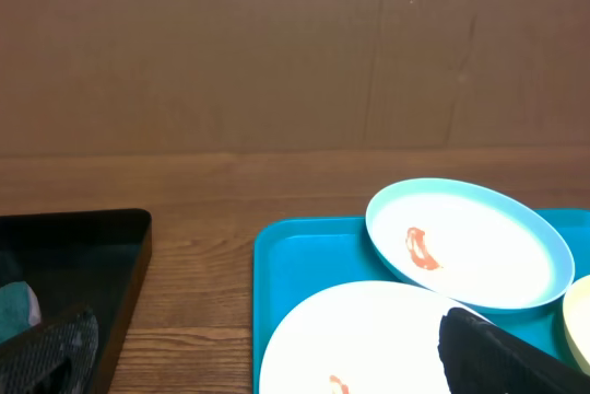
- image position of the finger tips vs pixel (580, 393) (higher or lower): higher
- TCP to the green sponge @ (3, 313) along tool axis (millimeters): 140
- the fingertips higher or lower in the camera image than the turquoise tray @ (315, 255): lower
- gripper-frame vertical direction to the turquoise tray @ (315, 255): down
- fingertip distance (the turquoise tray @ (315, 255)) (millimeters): 286
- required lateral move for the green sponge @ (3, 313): left
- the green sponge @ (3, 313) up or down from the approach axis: down
